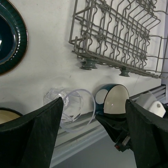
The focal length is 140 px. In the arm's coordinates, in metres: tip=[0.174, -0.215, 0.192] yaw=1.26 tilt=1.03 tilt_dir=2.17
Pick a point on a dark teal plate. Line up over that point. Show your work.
Dark teal plate: at (1, 38)
Where the gripper would land: (32, 84)
Offset right in the picture ≈ -0.048 m
Offset up in the picture ≈ 0.081 m
Picture right, in the arm's axes = (cos(yaw), sin(yaw)) = (cos(1.26), sin(1.26)) = (0.306, 0.952)
Picture up, in the arm's axes = (-sin(yaw), cos(yaw)) = (-0.952, 0.306)
Move = offset right × picture right + offset up × picture up = -0.048 × (0.306, 0.952) + 0.081 × (-0.952, 0.306) = (-0.092, -0.021) m
Target = tip + move = (0.174, -0.215) + (-0.092, -0.021) = (0.082, -0.236) m
Length of the move = √((-0.092)² + (-0.021)²) = 0.094 m
Lined up already (within 0.02 m)? 0.094 ≥ 0.02, so no
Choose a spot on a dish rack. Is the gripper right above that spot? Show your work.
Dish rack: at (124, 35)
Where the gripper would land: (32, 84)
Offset right in the picture ≈ 0.295 m
Offset up in the picture ≈ 0.139 m
Picture right, in the arm's axes = (cos(yaw), sin(yaw)) = (cos(1.26), sin(1.26)) = (0.306, 0.952)
Picture up, in the arm's axes = (-sin(yaw), cos(yaw)) = (-0.952, 0.306)
Move = offset right × picture right + offset up × picture up = 0.295 × (0.306, 0.952) + 0.139 × (-0.952, 0.306) = (-0.042, 0.323) m
Target = tip + move = (0.174, -0.215) + (-0.042, 0.323) = (0.132, 0.108) m
Length of the move = √((-0.042)² + 0.323²) = 0.326 m
Lined up (within 0.02 m)? 0.326 ≥ 0.02, so no
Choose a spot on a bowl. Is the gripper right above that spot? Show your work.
Bowl: at (113, 101)
Where the gripper would land: (32, 84)
Offset right in the picture ≈ 0.223 m
Offset up in the picture ≈ -0.071 m
Picture right, in the arm's axes = (cos(yaw), sin(yaw)) = (cos(1.26), sin(1.26)) = (0.306, 0.952)
Picture up, in the arm's axes = (-sin(yaw), cos(yaw)) = (-0.952, 0.306)
Move = offset right × picture right + offset up × picture up = 0.223 × (0.306, 0.952) + (-0.071) × (-0.952, 0.306) = (0.136, 0.191) m
Target = tip + move = (0.174, -0.215) + (0.136, 0.191) = (0.310, -0.024) m
Length of the move = √(0.136² + 0.191²) = 0.234 m
Lined up (within 0.02 m)? 0.234 ≥ 0.02, so no
